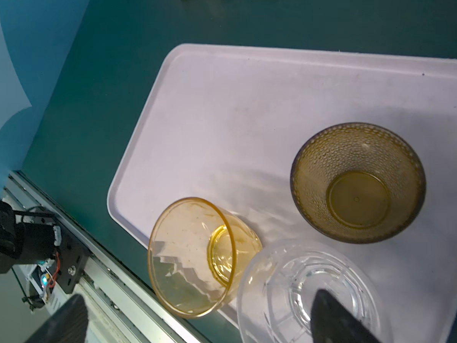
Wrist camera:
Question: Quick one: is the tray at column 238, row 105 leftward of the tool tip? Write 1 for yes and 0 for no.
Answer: 0

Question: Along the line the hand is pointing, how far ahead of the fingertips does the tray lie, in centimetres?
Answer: About 25.7cm.

